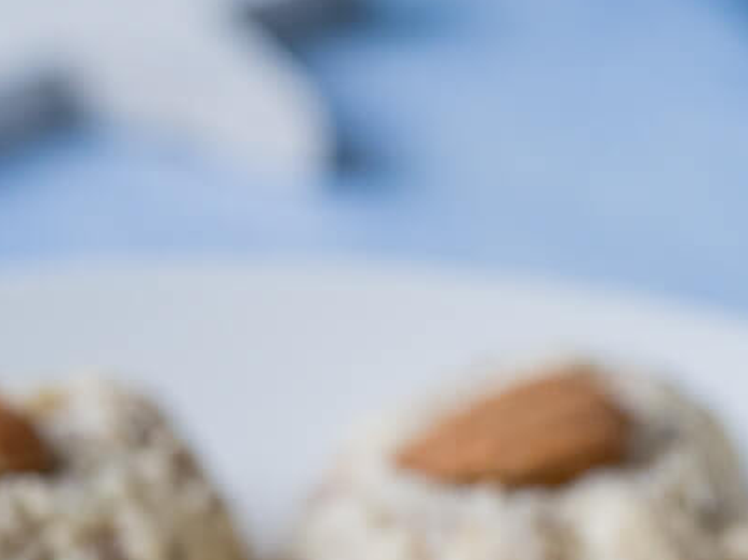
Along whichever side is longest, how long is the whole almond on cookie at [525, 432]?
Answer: Somewhere around 2.3 cm.
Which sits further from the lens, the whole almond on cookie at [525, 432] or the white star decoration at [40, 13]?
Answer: The farther one is the white star decoration.
